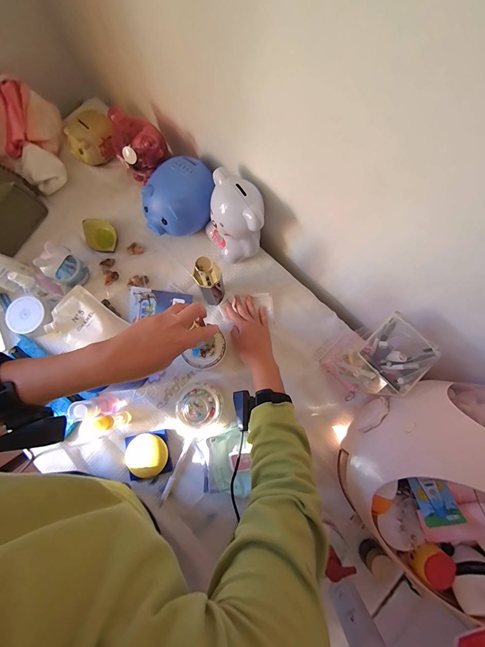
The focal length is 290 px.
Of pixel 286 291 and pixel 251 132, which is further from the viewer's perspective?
pixel 251 132

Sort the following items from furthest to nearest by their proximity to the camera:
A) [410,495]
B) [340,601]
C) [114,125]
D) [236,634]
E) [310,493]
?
[114,125], [340,601], [410,495], [310,493], [236,634]

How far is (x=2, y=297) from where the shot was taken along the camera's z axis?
61.8cm

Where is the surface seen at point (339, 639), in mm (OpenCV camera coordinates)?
(168, 547, 499)

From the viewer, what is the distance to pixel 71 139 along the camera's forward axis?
24.41 inches

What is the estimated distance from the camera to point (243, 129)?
0.78 metres

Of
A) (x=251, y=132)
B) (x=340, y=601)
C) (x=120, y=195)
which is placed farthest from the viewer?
(x=251, y=132)

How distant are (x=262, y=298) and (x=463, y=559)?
0.52 metres

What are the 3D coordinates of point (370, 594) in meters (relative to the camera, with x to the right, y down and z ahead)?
(0.231, 0.486, 0.518)

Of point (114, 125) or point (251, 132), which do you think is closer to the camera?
point (114, 125)

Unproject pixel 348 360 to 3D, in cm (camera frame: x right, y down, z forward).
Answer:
(18.9, 6.5, 51.1)

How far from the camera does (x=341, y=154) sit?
810 millimetres

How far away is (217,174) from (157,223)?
0.15 meters

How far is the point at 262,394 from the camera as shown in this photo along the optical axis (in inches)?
18.99

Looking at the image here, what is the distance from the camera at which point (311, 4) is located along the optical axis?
560 mm

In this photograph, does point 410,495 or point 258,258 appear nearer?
point 410,495

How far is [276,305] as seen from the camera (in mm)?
628

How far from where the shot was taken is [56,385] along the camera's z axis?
31.1 cm

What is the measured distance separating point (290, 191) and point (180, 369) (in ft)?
2.06

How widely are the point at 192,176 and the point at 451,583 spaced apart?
2.473 feet

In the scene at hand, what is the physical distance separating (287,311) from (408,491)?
36.7 cm

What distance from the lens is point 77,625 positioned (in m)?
0.17

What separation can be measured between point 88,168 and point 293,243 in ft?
1.68
